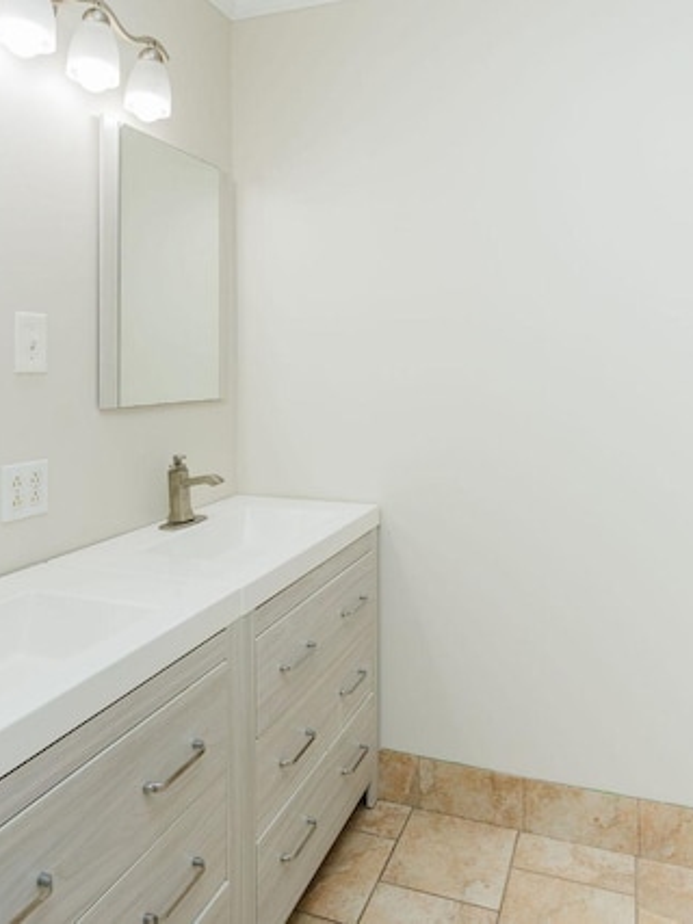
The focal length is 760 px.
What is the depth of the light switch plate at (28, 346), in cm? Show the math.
Edges: (30, 311), (30, 373)
Physical size: about 13.2 cm
Size in the image = 373 - 311 = 62 px
Distance = focal length * physical size / size in the image = 760 * 13.2 / 62 = 161.8 cm
